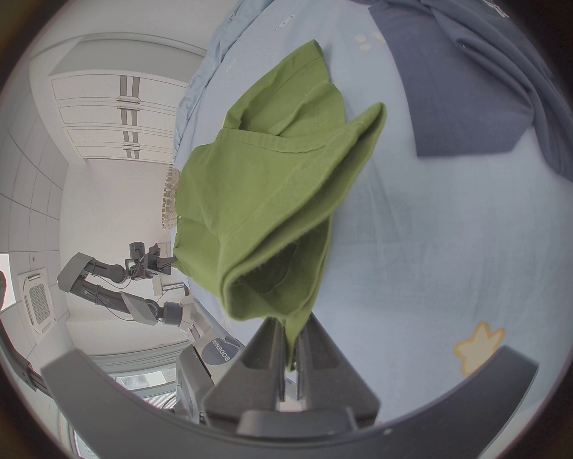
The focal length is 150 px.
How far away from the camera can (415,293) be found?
0.068 metres

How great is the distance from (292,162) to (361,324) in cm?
13.8

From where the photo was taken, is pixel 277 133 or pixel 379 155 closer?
pixel 379 155

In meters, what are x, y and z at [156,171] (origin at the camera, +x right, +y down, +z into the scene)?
(-2.122, -0.958, 2.000)

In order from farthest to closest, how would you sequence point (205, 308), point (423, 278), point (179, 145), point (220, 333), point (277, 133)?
point (179, 145), point (205, 308), point (220, 333), point (277, 133), point (423, 278)

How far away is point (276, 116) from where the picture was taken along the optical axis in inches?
5.65

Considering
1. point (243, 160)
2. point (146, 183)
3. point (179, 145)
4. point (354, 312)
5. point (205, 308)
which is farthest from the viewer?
point (146, 183)

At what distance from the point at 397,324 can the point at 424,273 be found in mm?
36

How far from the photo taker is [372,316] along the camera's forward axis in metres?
0.086

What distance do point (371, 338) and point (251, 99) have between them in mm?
263

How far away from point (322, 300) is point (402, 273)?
0.063 meters

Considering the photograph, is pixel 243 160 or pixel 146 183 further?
pixel 146 183

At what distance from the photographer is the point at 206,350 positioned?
0.235 metres

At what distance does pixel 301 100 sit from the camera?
122 mm

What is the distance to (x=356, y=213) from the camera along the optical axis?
0.096 m

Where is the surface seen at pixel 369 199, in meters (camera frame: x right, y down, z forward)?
(0.053, -0.020, 0.090)

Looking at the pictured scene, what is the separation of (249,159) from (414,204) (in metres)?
0.162

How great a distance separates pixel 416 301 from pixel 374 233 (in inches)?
1.89

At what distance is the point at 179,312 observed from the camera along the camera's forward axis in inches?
16.51

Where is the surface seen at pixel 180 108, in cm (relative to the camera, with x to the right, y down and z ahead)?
(-64.8, -75.2, 68.0)

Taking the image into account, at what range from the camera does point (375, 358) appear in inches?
3.17

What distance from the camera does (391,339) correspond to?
0.074m

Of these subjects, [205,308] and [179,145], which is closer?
[205,308]
